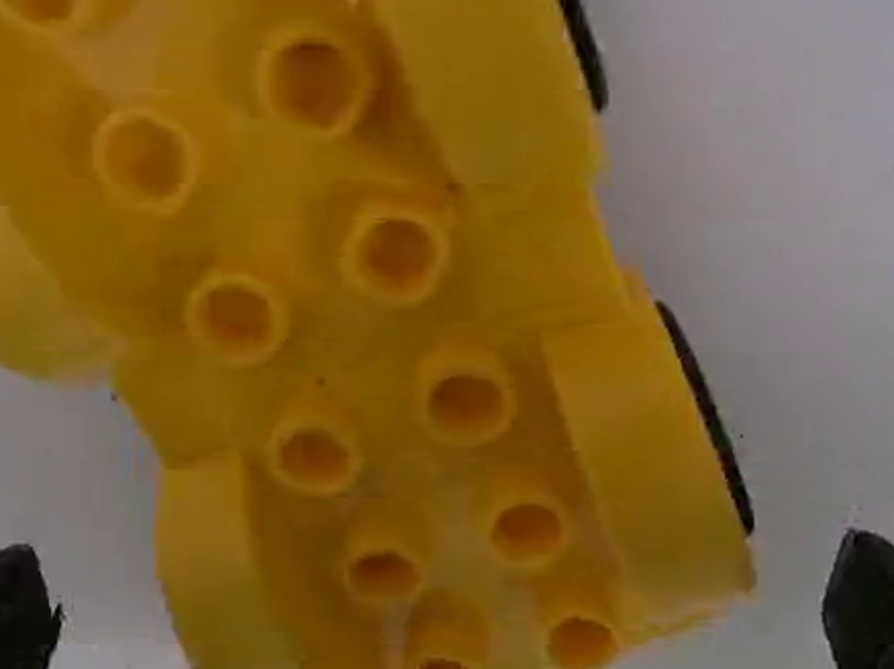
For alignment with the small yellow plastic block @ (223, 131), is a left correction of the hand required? yes
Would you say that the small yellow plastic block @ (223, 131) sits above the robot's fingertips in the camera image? yes
